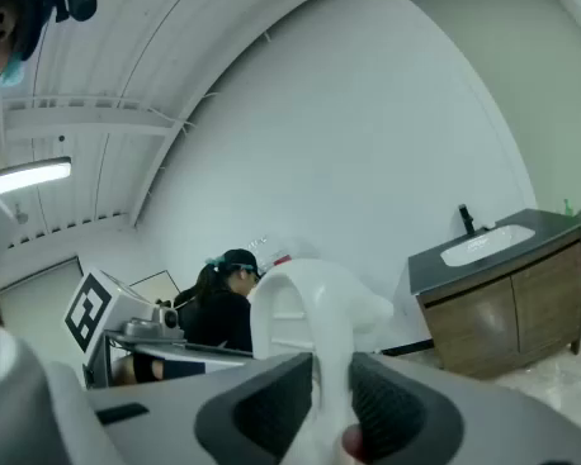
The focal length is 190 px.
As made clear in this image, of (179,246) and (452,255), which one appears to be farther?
(179,246)

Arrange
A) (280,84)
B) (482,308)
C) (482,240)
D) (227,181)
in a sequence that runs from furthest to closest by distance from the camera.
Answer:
(227,181)
(280,84)
(482,240)
(482,308)

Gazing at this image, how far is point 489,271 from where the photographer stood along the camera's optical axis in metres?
0.43

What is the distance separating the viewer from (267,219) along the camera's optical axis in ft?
4.65

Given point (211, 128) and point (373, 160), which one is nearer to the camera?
point (373, 160)

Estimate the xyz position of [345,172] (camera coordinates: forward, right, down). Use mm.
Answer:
(1074, 311, -355)

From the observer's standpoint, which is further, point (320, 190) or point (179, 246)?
point (179, 246)

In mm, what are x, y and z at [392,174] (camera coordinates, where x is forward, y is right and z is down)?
(941, 545, -336)

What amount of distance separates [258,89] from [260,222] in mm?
980

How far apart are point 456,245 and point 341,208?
67.9 centimetres

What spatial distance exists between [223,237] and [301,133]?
1.05 metres

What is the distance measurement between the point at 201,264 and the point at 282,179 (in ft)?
4.21

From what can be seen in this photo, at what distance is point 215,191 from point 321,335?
173.1 cm

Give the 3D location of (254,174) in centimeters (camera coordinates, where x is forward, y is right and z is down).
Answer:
(140.1, -26.7, -42.1)

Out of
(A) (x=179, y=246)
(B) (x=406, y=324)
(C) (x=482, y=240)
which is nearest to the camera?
(C) (x=482, y=240)

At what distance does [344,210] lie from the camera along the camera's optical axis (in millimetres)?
1117

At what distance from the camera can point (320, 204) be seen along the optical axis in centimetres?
118.9

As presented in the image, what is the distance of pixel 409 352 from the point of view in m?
1.03

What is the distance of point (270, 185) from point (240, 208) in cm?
33.8

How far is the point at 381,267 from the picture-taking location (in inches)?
41.70

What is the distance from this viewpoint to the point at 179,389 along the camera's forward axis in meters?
0.05

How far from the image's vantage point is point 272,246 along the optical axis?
4.074 ft

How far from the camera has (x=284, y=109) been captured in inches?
47.08
